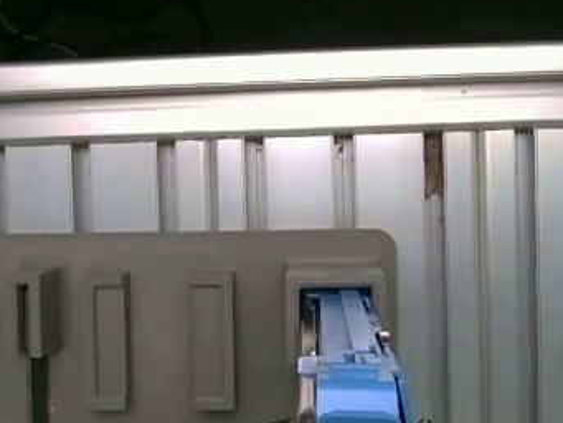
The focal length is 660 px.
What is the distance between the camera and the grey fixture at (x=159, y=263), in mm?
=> 288 mm
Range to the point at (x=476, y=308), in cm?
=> 29.1 cm
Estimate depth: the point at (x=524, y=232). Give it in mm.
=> 288 mm
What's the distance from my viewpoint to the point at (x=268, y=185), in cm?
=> 29.3 cm
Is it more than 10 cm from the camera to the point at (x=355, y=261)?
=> Yes
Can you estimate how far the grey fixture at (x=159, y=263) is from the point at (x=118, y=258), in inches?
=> 0.7 in
